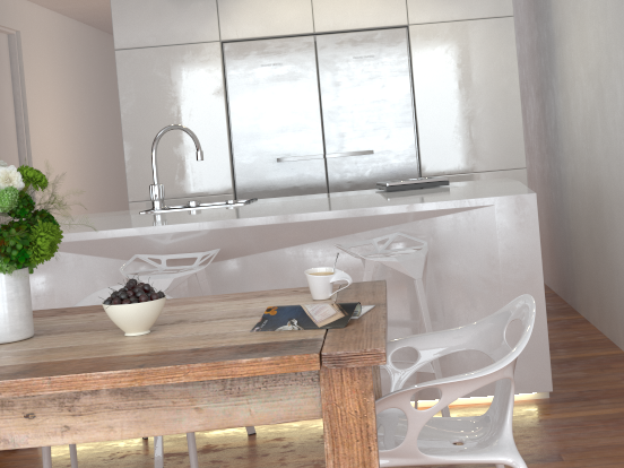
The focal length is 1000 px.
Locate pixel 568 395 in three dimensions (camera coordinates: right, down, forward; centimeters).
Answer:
(108, 68, 423)

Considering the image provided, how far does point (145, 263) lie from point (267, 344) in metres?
2.26

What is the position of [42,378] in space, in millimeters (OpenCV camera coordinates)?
(-512, 272, 1987)

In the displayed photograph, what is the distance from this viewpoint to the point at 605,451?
346cm

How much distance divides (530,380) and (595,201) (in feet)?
4.92

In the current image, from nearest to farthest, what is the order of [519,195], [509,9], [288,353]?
[288,353] → [519,195] → [509,9]

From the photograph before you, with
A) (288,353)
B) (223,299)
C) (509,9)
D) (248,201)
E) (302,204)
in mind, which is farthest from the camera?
(509,9)

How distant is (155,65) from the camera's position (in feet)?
19.8

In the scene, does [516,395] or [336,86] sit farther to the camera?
[336,86]

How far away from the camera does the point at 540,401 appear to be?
4.17 metres

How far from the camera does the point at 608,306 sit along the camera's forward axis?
5.17 m

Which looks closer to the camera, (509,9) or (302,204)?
(302,204)

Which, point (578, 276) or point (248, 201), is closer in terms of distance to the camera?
point (248, 201)

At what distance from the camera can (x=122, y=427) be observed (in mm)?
2040

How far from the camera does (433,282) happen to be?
13.5 feet

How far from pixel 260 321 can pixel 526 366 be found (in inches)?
82.1

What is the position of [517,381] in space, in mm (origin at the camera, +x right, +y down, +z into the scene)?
(843, 605, 4113)

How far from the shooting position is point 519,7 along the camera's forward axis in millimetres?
7294

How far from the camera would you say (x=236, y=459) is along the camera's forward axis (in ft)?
12.6

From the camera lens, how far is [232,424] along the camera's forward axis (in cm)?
202

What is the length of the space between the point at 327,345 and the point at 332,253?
2.17 metres

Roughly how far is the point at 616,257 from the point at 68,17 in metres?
5.96

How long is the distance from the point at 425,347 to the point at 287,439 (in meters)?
1.45
